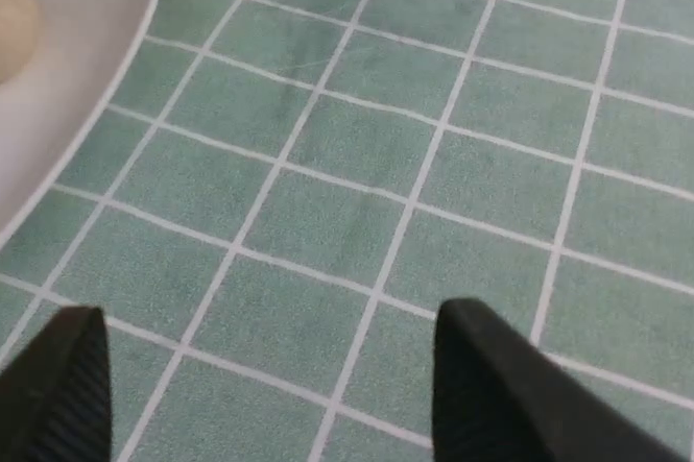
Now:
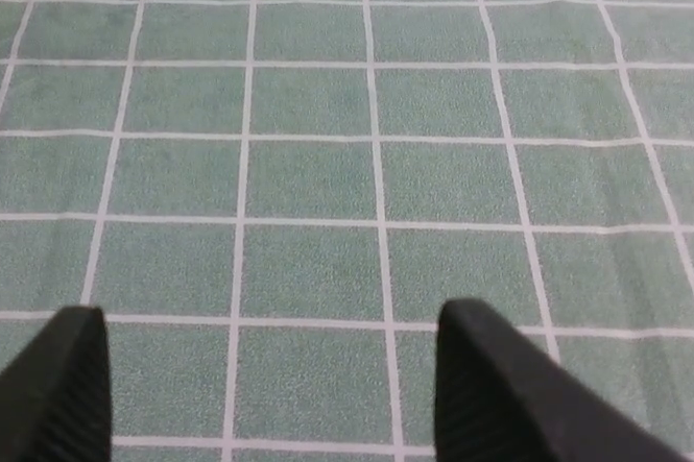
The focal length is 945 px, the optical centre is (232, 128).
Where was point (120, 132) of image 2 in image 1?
[445, 124]
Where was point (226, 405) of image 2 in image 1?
hidden
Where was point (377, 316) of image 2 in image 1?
[690, 394]
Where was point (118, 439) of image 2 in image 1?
[390, 427]
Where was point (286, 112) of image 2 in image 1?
[629, 149]
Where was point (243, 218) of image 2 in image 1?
[561, 247]
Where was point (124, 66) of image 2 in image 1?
[462, 58]
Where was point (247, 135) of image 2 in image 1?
[581, 162]
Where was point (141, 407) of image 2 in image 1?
[418, 403]
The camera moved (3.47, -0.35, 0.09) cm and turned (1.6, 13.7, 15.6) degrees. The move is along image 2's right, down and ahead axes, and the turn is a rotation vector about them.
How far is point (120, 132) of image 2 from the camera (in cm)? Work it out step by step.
In image 1: (445, 124)
Lens distortion: small
Corrected for the turn = (445, 124) rotated by (-1.6, -13.7, -15.6) degrees = (213, 124)
Shift in x = 213 − 120 = 93 px
Pixels from centre = 213 − 232 = -19 px
Depth = (focal length × move right − pixels from centre × move ahead) / shift = (945 × 3.47 − (-19) × 0.09) / 93 = (3279.15 − (-1.71)) / 93 = 3280.86 / 93 = 35.3 cm
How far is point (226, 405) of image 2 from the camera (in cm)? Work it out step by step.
In image 1: hidden, so can't triangulate
Depth by eye ≈ 27.3 cm
